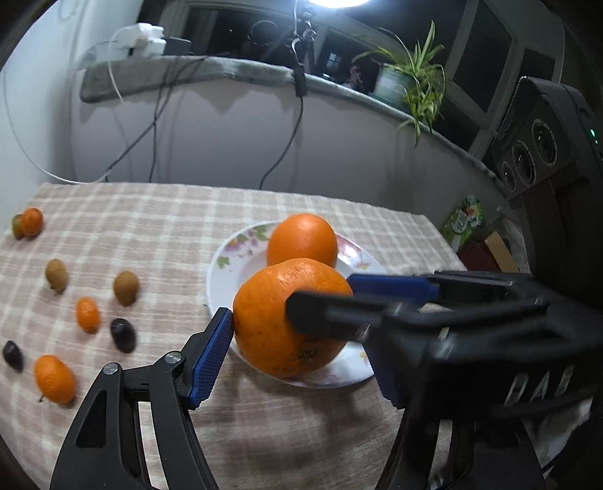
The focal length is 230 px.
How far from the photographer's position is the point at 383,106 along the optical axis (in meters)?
0.416

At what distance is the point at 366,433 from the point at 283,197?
0.324 metres

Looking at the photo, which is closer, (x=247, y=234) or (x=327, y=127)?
(x=247, y=234)

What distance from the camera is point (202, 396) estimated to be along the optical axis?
0.222 feet

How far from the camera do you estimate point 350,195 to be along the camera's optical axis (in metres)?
0.587

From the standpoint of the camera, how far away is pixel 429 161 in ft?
1.806

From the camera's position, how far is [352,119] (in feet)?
1.421

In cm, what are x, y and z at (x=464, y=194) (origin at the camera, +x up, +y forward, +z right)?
(21.0, 68.0, 62.3)

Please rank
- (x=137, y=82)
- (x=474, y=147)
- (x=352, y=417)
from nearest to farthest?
(x=352, y=417) → (x=137, y=82) → (x=474, y=147)

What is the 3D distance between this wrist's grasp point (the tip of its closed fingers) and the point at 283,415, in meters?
0.084

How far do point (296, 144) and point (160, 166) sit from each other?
295 millimetres

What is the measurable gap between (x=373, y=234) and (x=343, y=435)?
0.948ft

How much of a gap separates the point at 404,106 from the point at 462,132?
140.8 centimetres

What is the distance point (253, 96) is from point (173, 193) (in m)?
0.241

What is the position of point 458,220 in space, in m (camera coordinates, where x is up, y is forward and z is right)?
(0.115, 0.710, 0.604)

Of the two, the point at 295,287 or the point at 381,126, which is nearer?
the point at 295,287

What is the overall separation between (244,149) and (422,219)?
0.409m

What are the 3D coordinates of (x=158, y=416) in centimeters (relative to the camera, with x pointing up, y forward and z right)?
(-4.7, 4.5, -3.9)

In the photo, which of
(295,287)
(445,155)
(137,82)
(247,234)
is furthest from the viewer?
(445,155)

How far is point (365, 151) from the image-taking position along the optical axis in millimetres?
500

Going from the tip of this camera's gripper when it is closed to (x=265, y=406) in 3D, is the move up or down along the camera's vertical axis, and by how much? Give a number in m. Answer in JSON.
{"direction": "down", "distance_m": 0.077}

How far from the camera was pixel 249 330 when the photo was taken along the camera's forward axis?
106mm

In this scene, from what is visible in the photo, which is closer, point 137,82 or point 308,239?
point 308,239

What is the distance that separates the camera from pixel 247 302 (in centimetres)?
10.9

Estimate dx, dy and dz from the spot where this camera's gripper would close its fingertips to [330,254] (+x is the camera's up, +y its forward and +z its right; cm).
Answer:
(3.1, 6.9, 2.9)

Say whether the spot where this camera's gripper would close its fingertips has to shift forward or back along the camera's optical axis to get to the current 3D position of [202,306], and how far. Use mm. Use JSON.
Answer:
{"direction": "forward", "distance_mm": 57}

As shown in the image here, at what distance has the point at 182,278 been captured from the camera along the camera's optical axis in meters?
0.200
